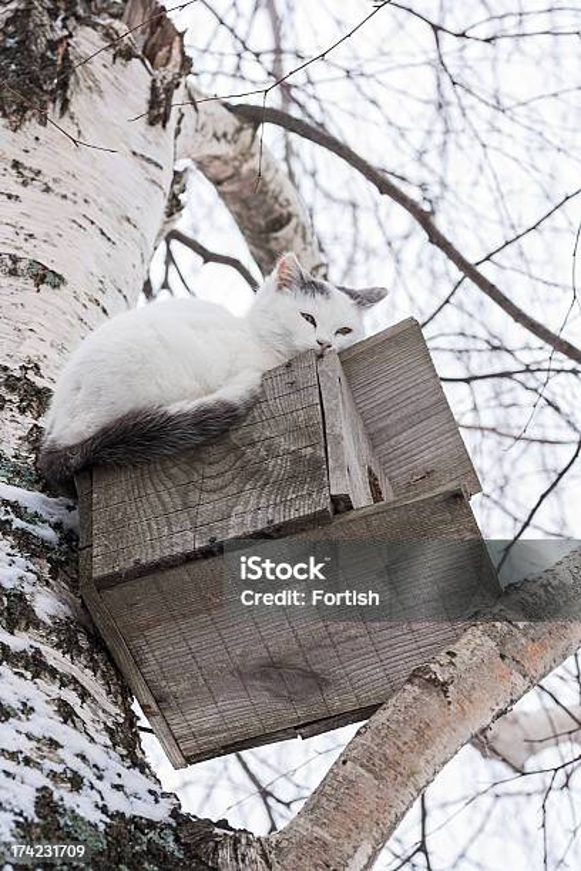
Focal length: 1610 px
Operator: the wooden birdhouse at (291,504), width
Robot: Something like 25.9 cm.
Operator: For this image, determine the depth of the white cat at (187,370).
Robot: That's 145.1 cm.
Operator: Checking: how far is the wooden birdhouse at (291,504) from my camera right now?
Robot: It's roughly 130.7 cm from the lens.
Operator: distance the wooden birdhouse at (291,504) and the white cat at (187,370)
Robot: About 20.7 cm apart.
